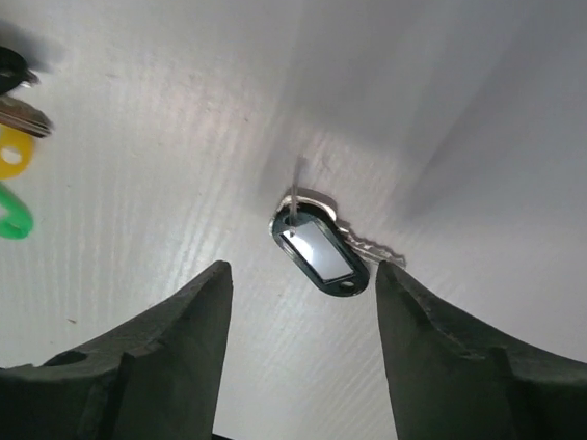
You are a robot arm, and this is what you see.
Prompt: Which is closer to where the photo was taken from, the surface at <337, 380> or the surface at <215, 378>?
[1] the surface at <337, 380> [2] the surface at <215, 378>
Response: [2] the surface at <215, 378>

Prompt: Who's farther from the camera here, the surface at <331, 253> or the surface at <150, 39>?
[1] the surface at <150, 39> [2] the surface at <331, 253>
Response: [2] the surface at <331, 253>

Prompt: I'm wondering how far the surface at <331, 253> is from the surface at <183, 98>.
[1] 5.4 centimetres [2] 7.6 centimetres
Response: [2] 7.6 centimetres

